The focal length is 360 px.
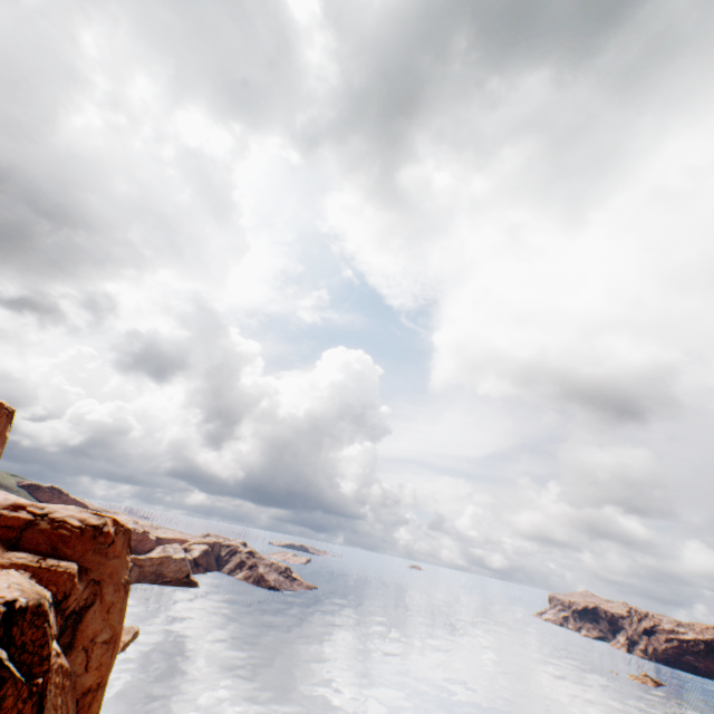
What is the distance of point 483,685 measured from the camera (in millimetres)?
72000

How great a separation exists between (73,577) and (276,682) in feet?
127

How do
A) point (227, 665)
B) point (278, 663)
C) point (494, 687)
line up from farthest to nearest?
point (494, 687) > point (278, 663) > point (227, 665)

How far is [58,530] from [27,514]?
3342mm

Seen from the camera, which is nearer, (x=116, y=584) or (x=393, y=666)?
(x=116, y=584)

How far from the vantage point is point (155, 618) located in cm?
7281

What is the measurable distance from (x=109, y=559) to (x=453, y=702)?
61.0 m

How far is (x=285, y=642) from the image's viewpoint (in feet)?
243

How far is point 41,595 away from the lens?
2536 cm

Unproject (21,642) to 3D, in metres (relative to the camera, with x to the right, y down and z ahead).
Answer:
(-21.57, 18.34, 22.97)

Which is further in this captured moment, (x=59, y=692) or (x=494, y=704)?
(x=494, y=704)

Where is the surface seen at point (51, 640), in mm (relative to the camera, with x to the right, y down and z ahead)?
(-21381, 19895, 25016)

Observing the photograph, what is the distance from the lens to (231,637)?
232ft

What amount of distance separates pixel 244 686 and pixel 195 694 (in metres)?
7.63

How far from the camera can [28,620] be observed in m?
23.7

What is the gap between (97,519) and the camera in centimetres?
4259

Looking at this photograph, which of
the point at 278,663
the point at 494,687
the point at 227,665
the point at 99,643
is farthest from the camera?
the point at 494,687

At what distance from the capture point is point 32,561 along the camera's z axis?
112 ft

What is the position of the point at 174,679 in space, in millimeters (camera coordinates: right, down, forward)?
(-25818, 45715, 50531)

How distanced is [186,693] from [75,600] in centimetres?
2495

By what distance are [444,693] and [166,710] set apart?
1878 inches

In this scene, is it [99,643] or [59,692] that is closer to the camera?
[59,692]

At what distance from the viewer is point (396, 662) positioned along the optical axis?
247ft
